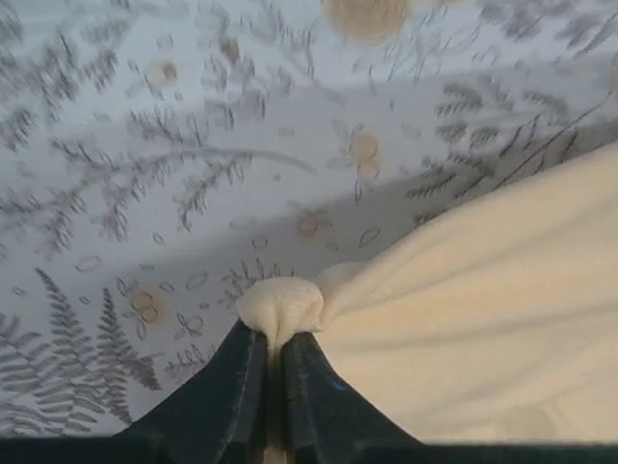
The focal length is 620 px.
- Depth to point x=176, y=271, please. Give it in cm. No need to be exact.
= 26
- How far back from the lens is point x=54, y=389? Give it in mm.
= 251
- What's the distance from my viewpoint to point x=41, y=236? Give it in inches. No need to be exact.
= 10
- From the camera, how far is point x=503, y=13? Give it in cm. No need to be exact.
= 29
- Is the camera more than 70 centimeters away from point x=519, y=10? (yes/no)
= no
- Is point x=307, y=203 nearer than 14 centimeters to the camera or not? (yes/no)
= no
